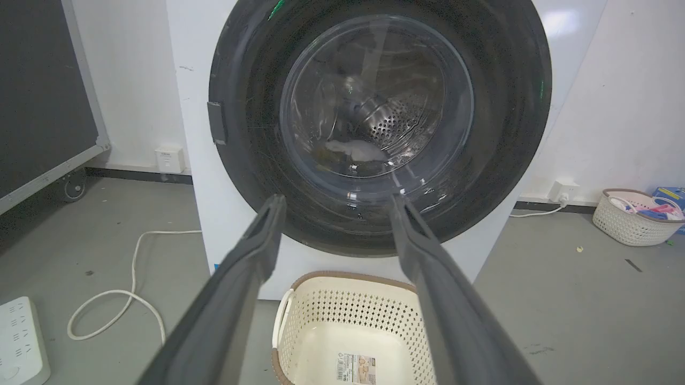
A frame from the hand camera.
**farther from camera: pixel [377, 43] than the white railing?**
I'd need a view that shows the white railing, and this one doesn't.

**Locate the pale cloth with one point.**
[356, 151]

